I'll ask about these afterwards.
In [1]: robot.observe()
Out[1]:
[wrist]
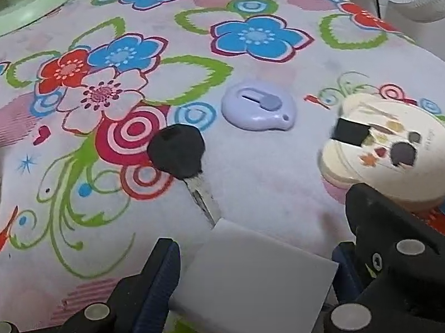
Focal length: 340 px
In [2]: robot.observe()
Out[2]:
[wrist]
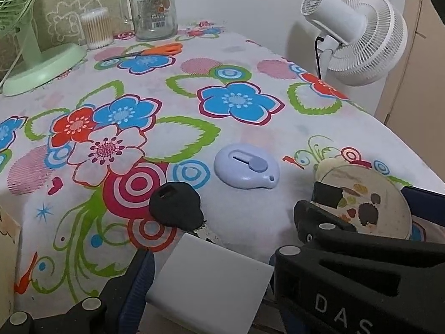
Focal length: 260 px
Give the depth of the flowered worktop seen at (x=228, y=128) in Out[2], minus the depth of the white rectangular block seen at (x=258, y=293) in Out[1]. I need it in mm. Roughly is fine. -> 110
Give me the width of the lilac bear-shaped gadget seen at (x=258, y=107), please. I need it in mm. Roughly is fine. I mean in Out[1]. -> 43
